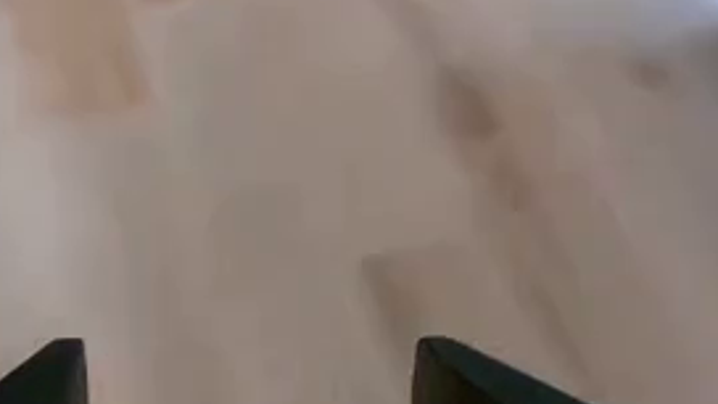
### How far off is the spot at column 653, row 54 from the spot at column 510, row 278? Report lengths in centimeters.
My estimate is 11.5 cm.

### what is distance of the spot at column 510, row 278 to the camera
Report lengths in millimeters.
Around 269 mm.

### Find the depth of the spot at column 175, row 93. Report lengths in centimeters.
The spot at column 175, row 93 sits about 29.4 cm away.

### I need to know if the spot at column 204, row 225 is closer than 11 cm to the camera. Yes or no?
No.

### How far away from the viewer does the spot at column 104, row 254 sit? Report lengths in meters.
0.253 m, roughly.

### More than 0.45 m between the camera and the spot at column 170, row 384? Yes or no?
No.

